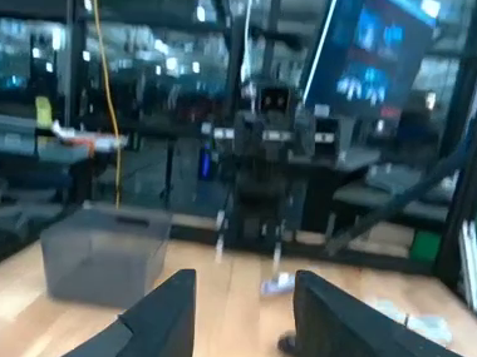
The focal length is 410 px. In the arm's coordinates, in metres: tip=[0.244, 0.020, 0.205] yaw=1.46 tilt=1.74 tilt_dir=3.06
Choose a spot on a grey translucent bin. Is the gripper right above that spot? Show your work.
Grey translucent bin: at (104, 259)
Going straight down, the gripper lands: below the picture
Error right in the picture ≈ -0.126 m
Error up in the picture ≈ 0.377 m
Picture right, in the arm's axes = (cos(yaw), sin(yaw)) = (cos(1.46), sin(1.46)) = (0.111, 0.994)
Picture up, in the arm's axes = (-sin(yaw), cos(yaw)) = (-0.994, 0.111)
Move = error right × picture right + error up × picture up = -0.126 × (0.111, 0.994) + 0.377 × (-0.994, 0.111) = (-0.389, -0.083) m
Target = tip + move = (0.244, 0.020) + (-0.389, -0.083) = (-0.145, -0.063) m
Length of the move = √((-0.389)² + (-0.083)²) = 0.398 m
Lined up (within 0.02 m)? 0.398 ≥ 0.02, so no
